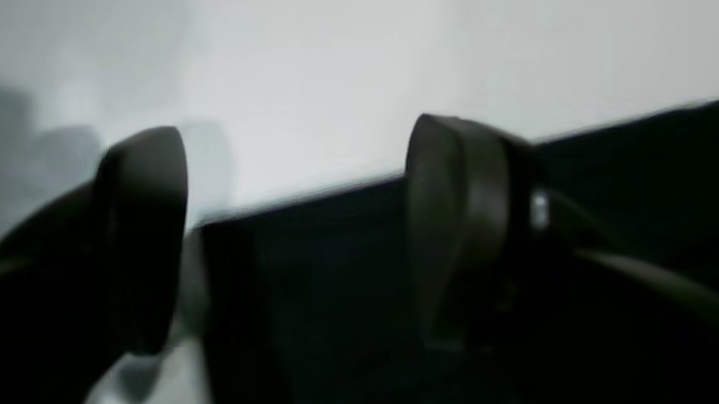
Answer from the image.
quick q: pixel (422, 23) farther from cam than pixel (286, 312)? Answer yes or no. yes
Say whether pixel (35, 23) is located less than 40 centimeters from the camera that shot this. Answer yes or no. yes
What depth does the camera see pixel (247, 150) at? 25.1 centimeters
depth from camera for pixel (401, 332) 26.5 centimeters
